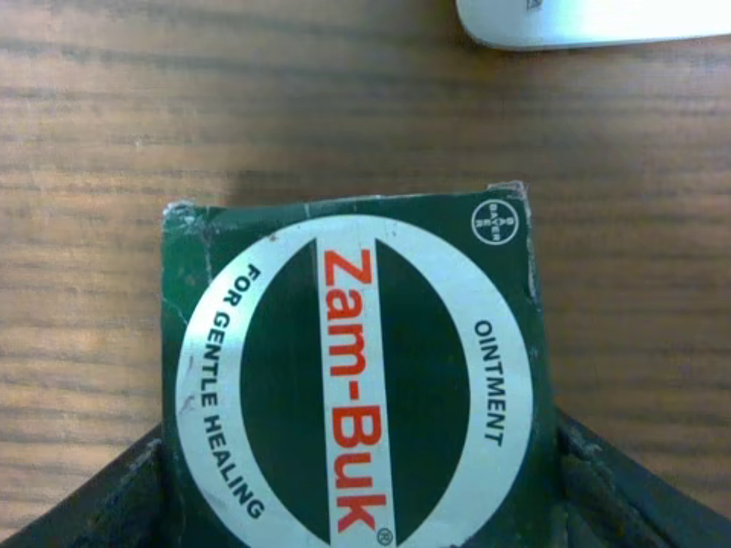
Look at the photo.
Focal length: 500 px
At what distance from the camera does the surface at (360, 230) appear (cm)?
8 centimetres
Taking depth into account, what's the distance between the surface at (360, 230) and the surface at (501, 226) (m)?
0.02 metres
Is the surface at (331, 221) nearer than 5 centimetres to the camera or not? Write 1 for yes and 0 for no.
0
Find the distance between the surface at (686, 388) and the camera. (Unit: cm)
10 centimetres
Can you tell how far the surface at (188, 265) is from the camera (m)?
0.08 metres
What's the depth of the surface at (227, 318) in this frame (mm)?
78 millimetres
